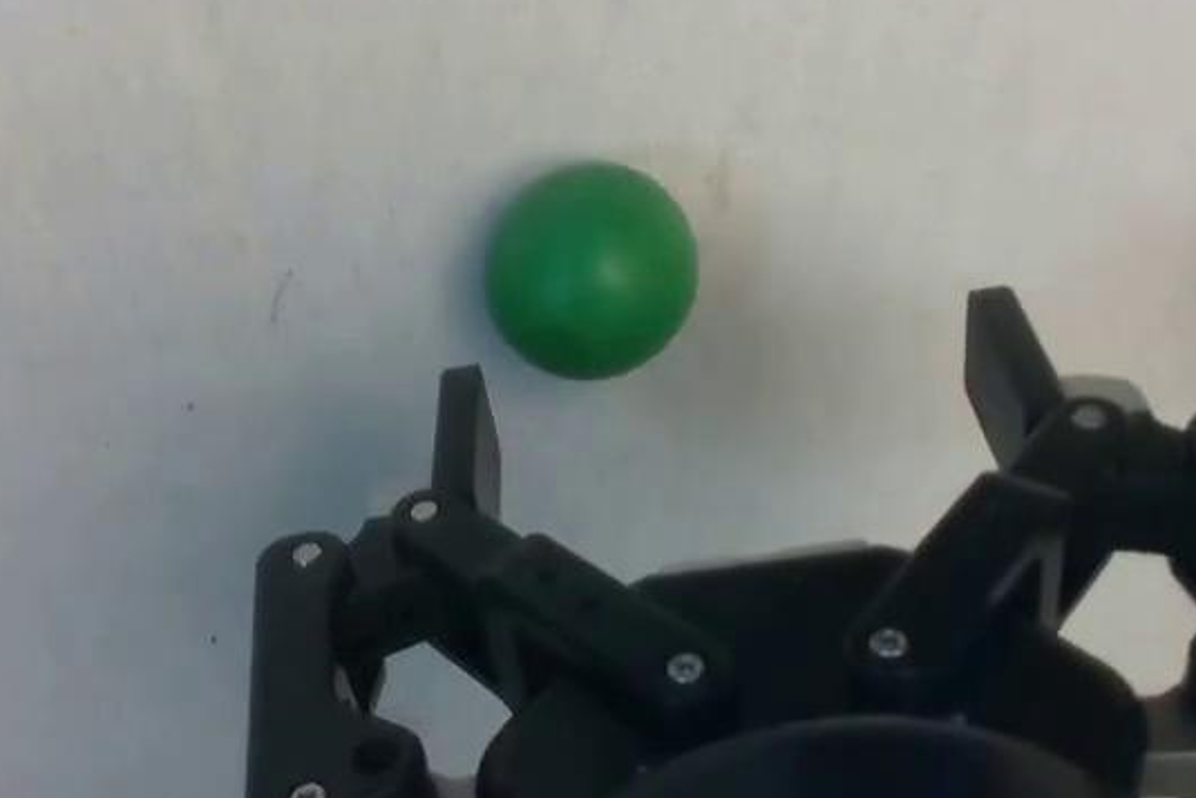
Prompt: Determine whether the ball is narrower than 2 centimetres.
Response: no

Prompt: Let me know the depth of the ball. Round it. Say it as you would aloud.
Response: twenty-six centimetres

